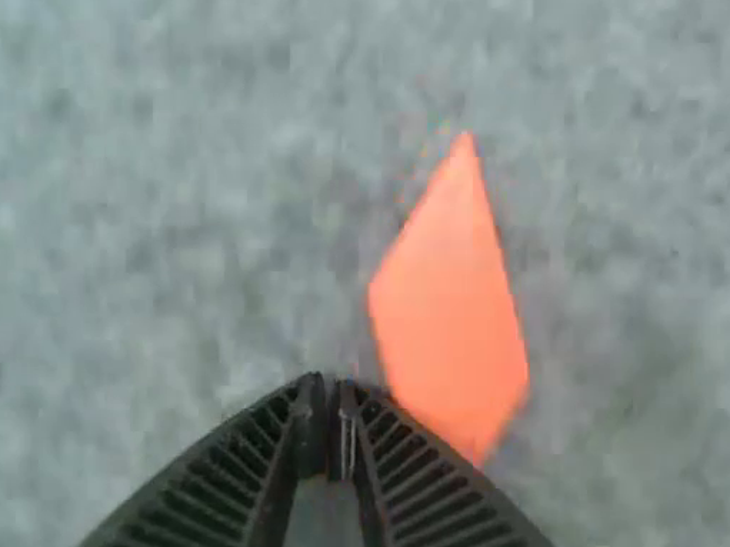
Question: Could you estimate how far pixel (510, 417) is from the camera?
a) 11.8 cm
b) 24.6 cm
c) 51.3 cm
d) 106.9 cm
Answer: a)

Question: how far apart pixel (342, 114) and pixel (685, 537)
a) 19.3 cm
b) 10.3 cm
Answer: b)

Question: Taking depth into account, what's the distance between pixel (682, 352) and pixel (282, 243)?
a) 4.4 cm
b) 7.9 cm
Answer: b)

Question: How far back from the lens is pixel (282, 243)?
a) 11.3 cm
b) 21.1 cm
c) 39.4 cm
d) 6.1 cm
Answer: a)

